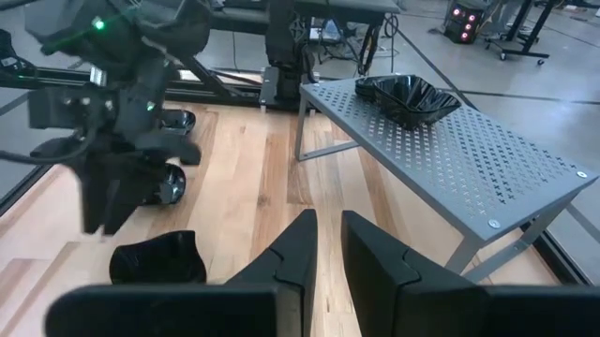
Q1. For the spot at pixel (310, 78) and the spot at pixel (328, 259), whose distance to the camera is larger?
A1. The spot at pixel (310, 78)

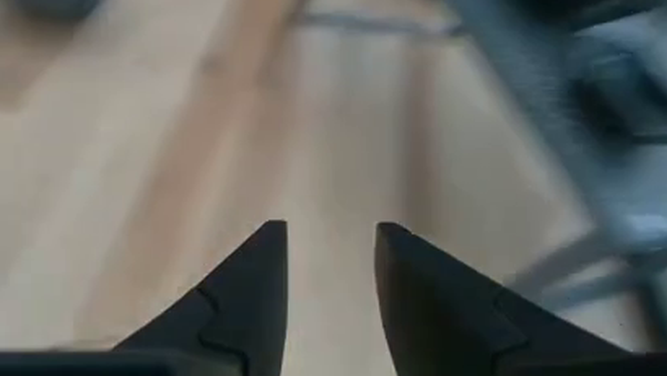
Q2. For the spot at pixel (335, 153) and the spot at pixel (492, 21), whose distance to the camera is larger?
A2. The spot at pixel (335, 153)

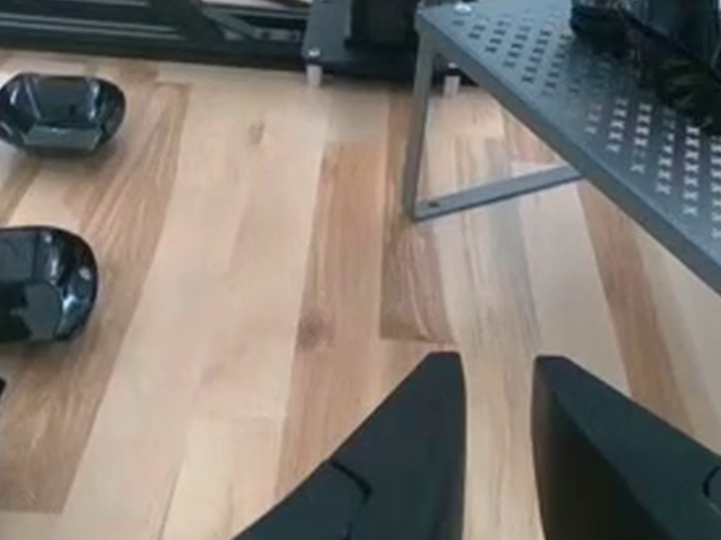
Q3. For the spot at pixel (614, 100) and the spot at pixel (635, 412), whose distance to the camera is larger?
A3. The spot at pixel (614, 100)

